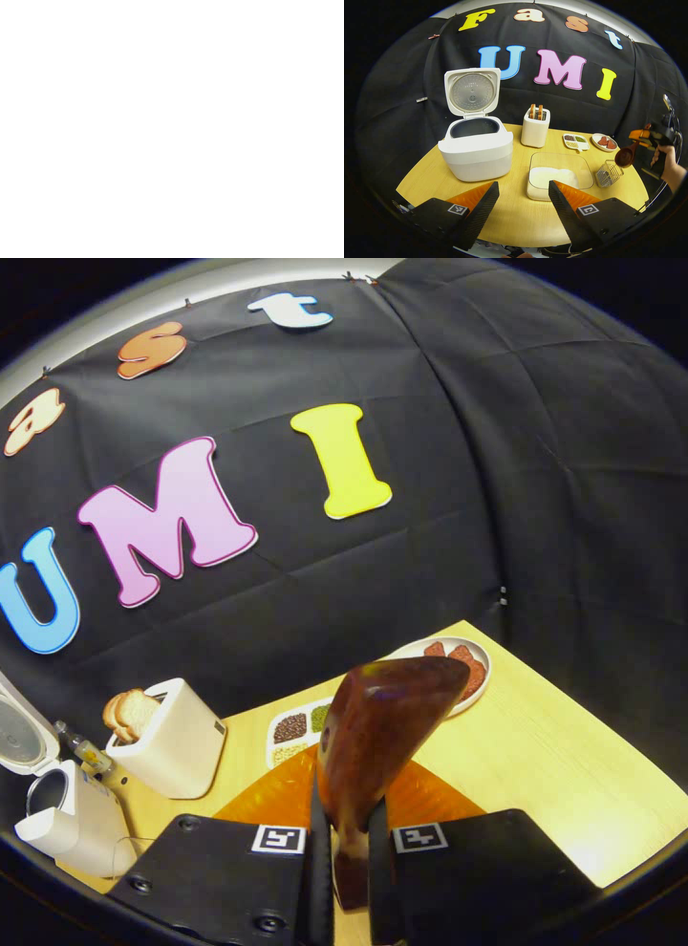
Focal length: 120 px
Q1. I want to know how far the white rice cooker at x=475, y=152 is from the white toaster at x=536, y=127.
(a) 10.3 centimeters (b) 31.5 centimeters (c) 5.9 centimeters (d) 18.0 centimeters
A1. (b)

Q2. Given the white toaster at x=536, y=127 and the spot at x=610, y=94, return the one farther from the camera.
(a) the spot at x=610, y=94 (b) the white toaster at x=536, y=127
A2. (a)

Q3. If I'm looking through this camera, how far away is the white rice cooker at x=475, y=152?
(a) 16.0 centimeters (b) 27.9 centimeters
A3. (b)

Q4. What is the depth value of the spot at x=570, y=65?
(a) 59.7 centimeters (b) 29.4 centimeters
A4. (a)

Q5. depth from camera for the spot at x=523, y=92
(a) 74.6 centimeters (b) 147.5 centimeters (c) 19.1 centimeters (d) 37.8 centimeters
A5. (a)

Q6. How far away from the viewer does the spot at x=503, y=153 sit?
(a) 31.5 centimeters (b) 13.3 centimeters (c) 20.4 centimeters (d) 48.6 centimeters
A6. (a)

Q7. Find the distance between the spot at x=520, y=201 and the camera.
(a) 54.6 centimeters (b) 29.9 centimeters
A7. (b)

